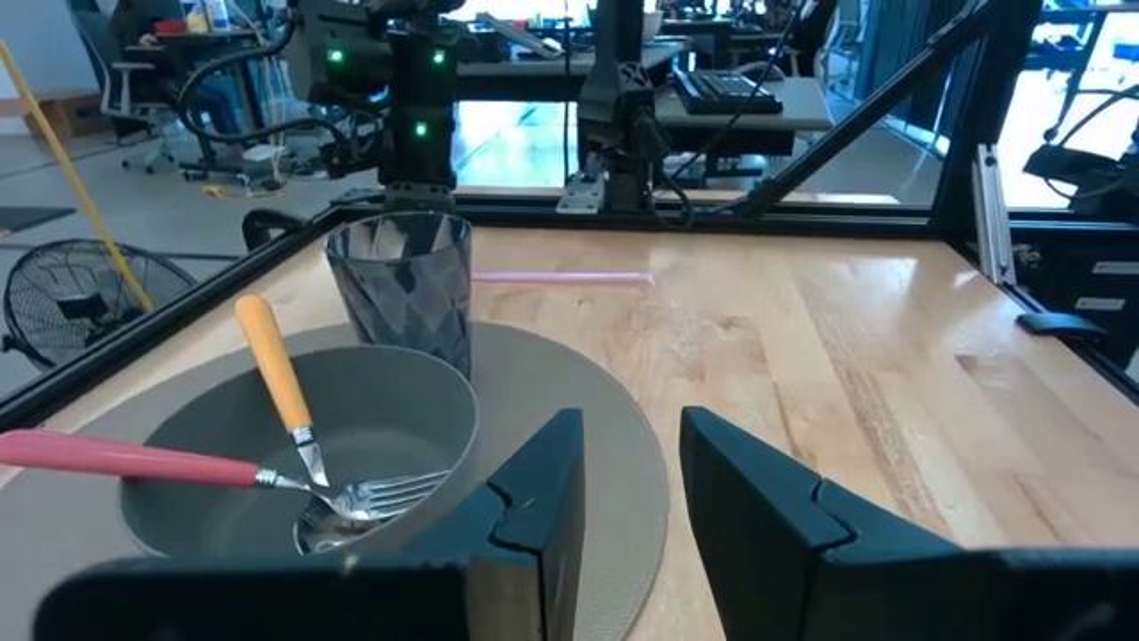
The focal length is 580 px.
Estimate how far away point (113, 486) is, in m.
0.341
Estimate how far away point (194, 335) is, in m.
0.507
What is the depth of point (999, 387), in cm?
42.1
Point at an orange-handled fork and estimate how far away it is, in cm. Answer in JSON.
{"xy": [273, 364], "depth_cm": 33.3}
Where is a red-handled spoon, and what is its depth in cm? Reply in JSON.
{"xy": [125, 462], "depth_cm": 25.5}
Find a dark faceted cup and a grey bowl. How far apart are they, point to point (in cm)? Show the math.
Dark faceted cup: at (401, 275), depth: about 35.2 cm
Grey bowl: at (429, 401), depth: about 35.5 cm
Gap in the image plane: about 7.9 cm
Depth gap = 35.5 - 35.2 = 0.3 cm
Distance = sqrt(gap in the image plane^2 + depth gap^2) = sqrt(7.9^2 + 0.3^2) = 7.9 cm
